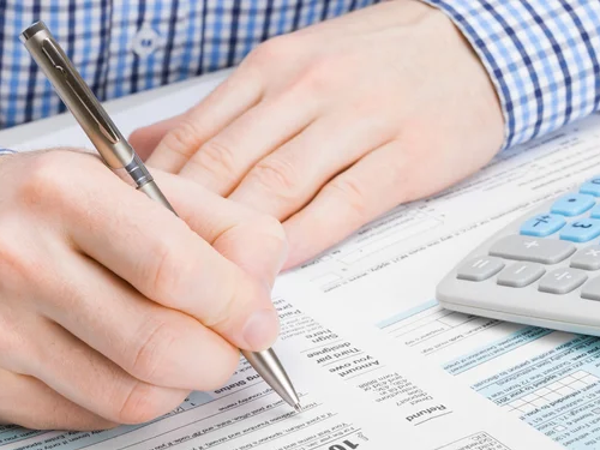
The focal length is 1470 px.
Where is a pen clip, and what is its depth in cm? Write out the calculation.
Pixel: (79, 90)
Edges: (43, 40), (117, 142)
Apparent span = sqrt((117 - 43)^2 + (142 - 40)^2) = 126 px
True span ≈ 3.7 cm
Depth = focal length * true span / apparent span = 1470 * 3.7 / 126 = 43.2 cm
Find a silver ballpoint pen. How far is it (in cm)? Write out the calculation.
Pixel: (124, 162)
Edges: (30, 29), (297, 411)
Apparent span = sqrt((297 - 30)^2 + (411 - 29)^2) = 466 px
True span ≈ 13.7 cm
Depth = focal length * true span / apparent span = 1470 * 13.7 / 466 = 43.2 cm
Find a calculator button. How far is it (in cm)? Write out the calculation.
Pixel: (532, 249)
Edges: (491, 247), (574, 251)
Apparent span = sqrt((574 - 491)^2 + (251 - 247)^2) = 83 px
True span ≈ 2.7 cm
Depth = focal length * true span / apparent span = 1470 * 2.7 / 83 = 47.8 cm
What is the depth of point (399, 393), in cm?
43.8
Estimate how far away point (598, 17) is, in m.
0.627
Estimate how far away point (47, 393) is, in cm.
43.0
